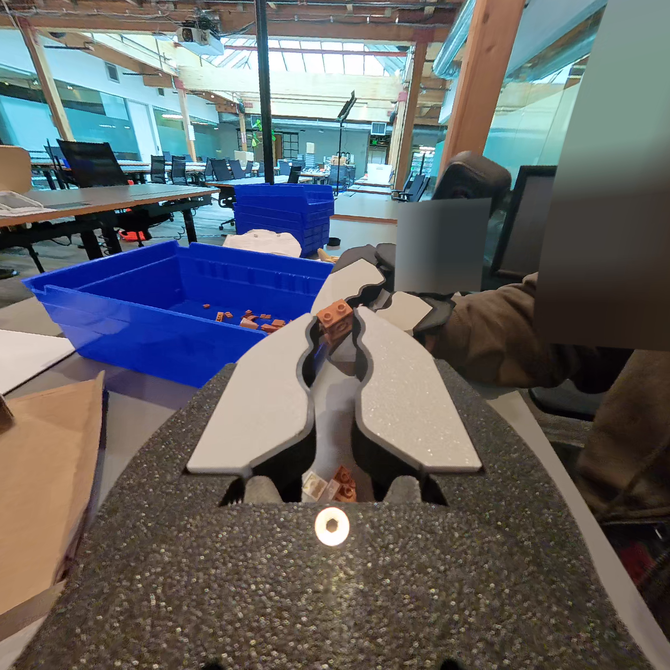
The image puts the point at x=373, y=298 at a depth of 204 millimeters.
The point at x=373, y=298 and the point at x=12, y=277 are 3719 millimeters apart.
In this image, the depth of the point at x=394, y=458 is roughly 65 millimeters.
